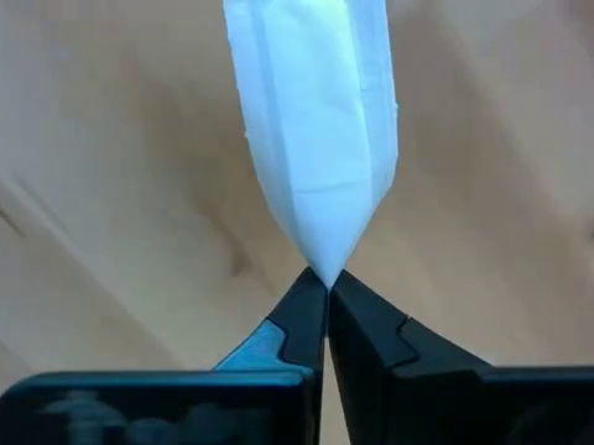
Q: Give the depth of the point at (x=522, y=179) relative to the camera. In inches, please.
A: 4.9 inches
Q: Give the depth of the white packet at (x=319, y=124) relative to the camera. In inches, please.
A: 3.5 inches
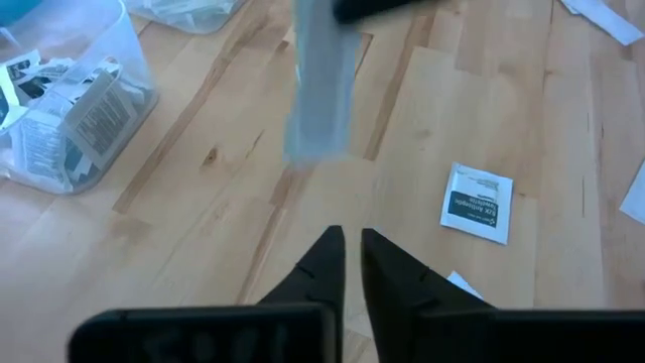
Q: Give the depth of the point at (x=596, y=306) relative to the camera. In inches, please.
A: 8.6 inches
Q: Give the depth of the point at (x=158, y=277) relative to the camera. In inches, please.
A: 8.6 inches
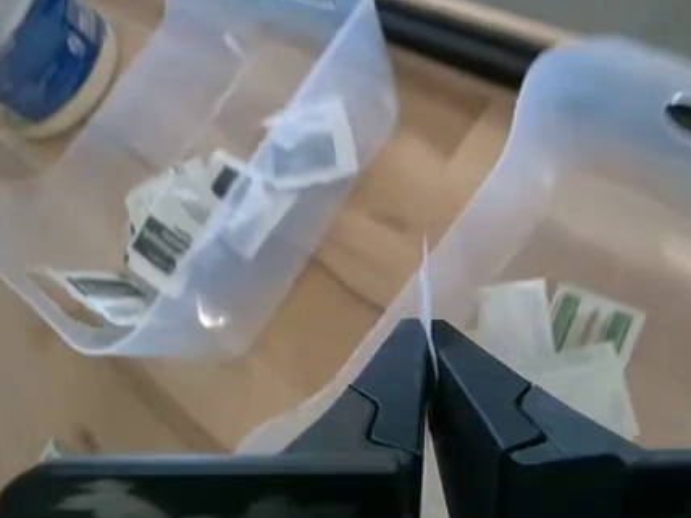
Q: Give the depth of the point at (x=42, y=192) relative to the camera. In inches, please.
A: 14.8 inches
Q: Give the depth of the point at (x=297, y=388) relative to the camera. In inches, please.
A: 10.0 inches
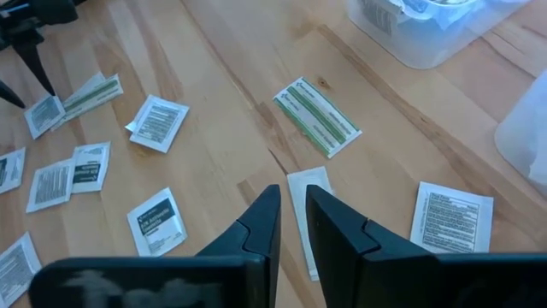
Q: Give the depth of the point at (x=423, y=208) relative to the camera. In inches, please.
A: 8.6 inches
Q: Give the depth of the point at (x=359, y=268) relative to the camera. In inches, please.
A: 2.4 inches
